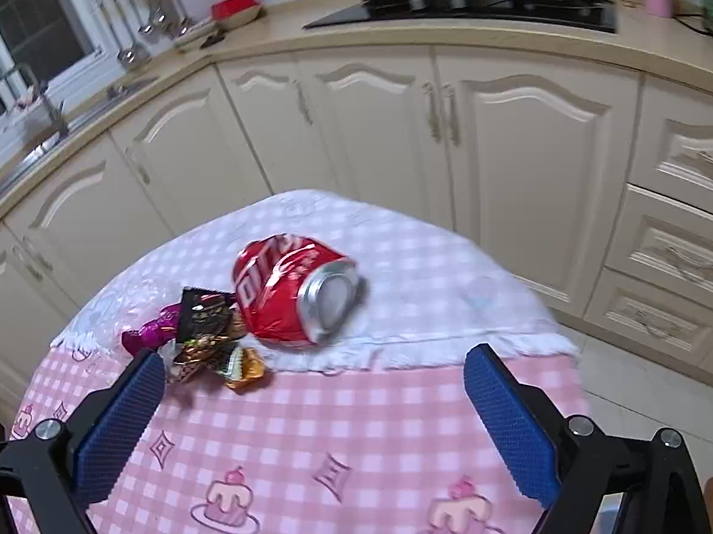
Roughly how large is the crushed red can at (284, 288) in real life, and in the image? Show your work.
True size ≈ 10.1 cm
Opposite edges: (233, 278), (355, 302)
Size in the image = √((355 - 233)² + (302 - 278)²) = 124 px
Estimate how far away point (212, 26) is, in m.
1.437
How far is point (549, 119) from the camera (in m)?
0.558
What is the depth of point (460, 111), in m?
0.689
